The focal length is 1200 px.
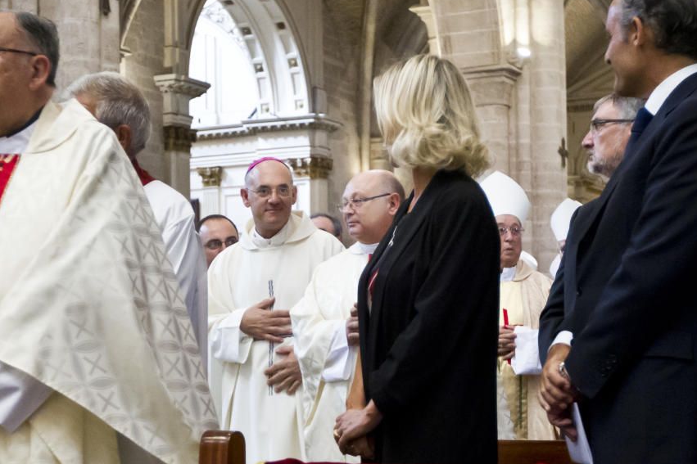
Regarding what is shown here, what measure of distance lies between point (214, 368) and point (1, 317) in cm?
280

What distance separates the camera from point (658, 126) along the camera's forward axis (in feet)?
8.41

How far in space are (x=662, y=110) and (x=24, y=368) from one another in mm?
1481

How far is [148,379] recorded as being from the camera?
2.74 metres

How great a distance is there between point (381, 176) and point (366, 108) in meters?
16.3

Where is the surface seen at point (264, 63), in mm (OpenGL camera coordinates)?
(-1342, 2684, -19059)

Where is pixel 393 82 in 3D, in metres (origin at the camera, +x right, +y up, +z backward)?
(0.11, 0.38, -3.04)

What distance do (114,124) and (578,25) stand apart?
24.1m

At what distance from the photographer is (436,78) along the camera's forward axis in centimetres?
301

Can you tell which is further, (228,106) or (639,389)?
(228,106)

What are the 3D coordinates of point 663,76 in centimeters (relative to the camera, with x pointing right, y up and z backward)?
(70, 35, -266)

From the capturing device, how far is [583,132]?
28.7m

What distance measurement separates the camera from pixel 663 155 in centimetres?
251

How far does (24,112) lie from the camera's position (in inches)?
116

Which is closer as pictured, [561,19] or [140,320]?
[140,320]

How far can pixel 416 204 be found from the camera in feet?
9.86

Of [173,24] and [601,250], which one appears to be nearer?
[601,250]

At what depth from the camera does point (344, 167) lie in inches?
800

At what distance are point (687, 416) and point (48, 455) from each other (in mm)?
1366

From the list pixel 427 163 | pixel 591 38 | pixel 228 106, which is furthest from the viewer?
pixel 591 38

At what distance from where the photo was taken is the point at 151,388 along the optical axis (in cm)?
274

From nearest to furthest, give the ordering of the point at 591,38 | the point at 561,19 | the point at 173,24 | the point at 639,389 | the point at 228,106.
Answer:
the point at 639,389 → the point at 561,19 → the point at 173,24 → the point at 228,106 → the point at 591,38

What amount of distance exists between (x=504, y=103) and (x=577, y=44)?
1521 centimetres
